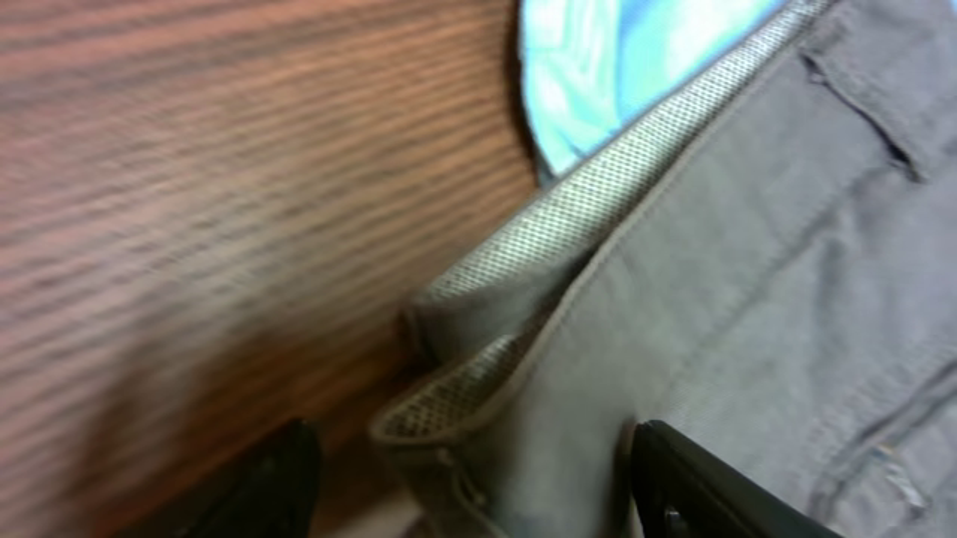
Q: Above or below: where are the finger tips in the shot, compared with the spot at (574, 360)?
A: Below
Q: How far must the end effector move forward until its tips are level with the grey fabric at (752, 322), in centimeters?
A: 3.3 cm
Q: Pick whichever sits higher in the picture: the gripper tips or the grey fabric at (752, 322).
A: The grey fabric at (752, 322)
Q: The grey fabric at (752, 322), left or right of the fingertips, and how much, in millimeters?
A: Right 70 mm
